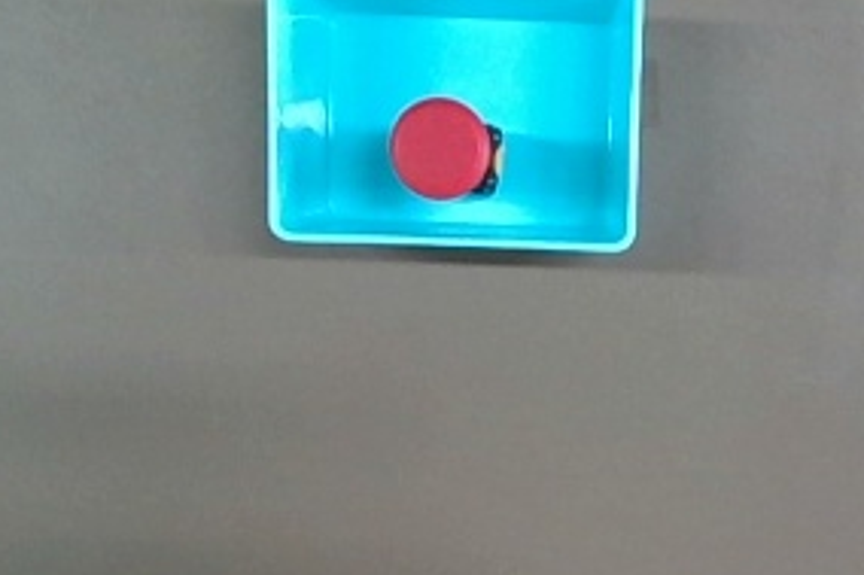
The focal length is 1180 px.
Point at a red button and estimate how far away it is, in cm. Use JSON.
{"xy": [442, 141], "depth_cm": 45.0}
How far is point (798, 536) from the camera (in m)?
0.559
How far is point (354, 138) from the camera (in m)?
0.524
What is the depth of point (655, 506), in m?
0.554
